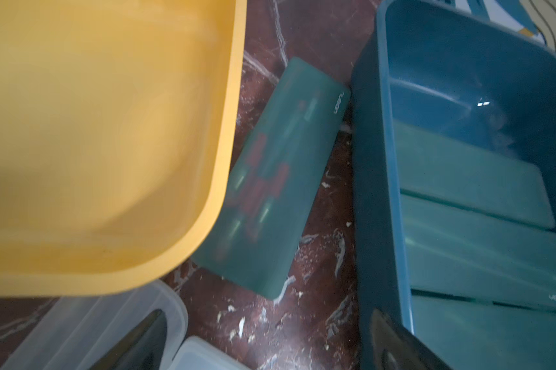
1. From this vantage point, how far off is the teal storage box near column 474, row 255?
around 0.191 m
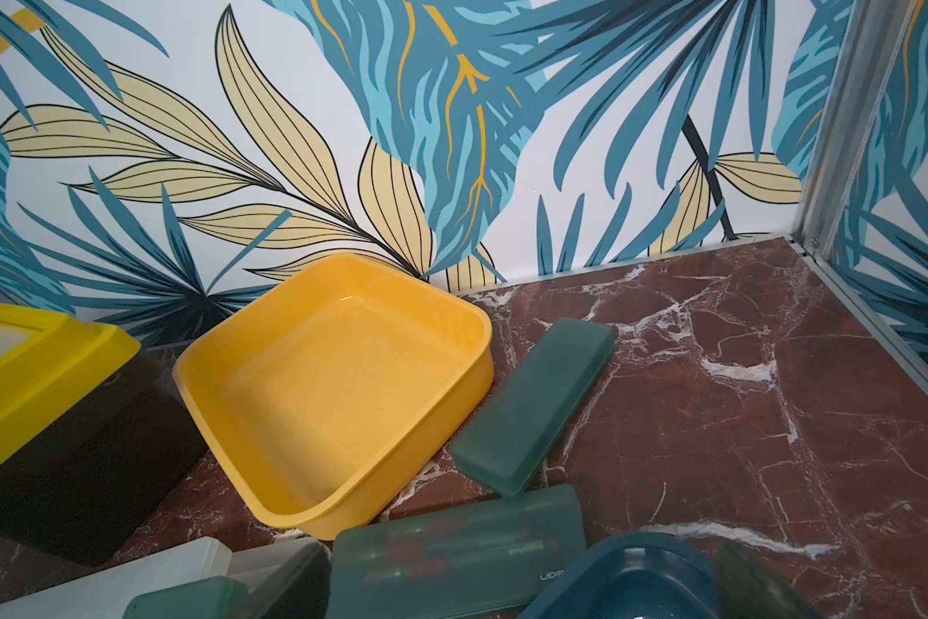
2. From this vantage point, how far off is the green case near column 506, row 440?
around 0.316 m
